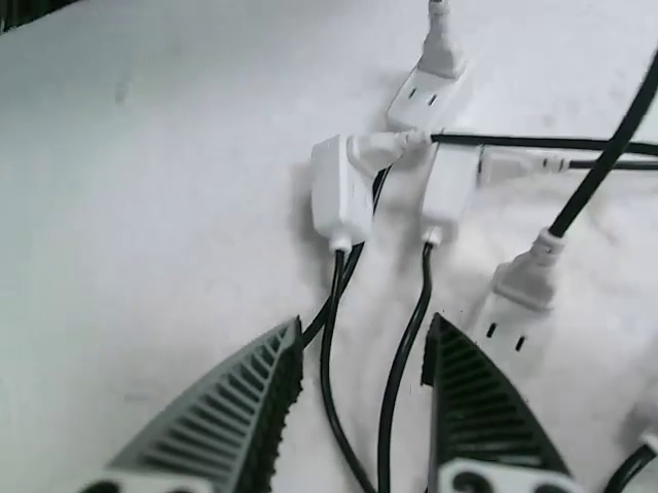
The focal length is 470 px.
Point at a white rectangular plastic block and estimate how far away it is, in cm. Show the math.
Pixel: (341, 199)
Edges: (342, 136), (342, 240)
Span in pixels = 240 − 136 = 104 px
Physical span ≈ 4.8 cm
Depth = focal length × physical span / span in pixels = 470 × 4.8 / 104 = 21.7 cm
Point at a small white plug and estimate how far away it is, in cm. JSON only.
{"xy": [524, 279], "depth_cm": 17.2}
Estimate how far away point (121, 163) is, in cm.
26.9
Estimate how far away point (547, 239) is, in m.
0.15
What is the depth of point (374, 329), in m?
0.20
